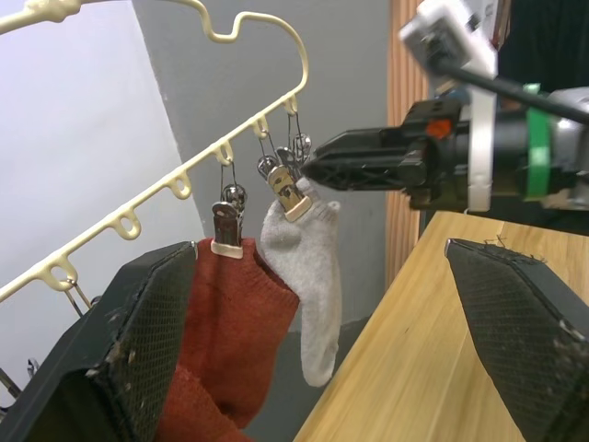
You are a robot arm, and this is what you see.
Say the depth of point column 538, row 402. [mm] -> Around 66 millimeters.
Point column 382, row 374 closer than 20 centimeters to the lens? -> No.
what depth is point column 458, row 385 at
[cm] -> Around 31.9 centimeters.
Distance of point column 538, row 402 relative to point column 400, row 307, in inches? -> Around 13.9 inches.
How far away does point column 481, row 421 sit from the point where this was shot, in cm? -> Around 29.2 centimeters.
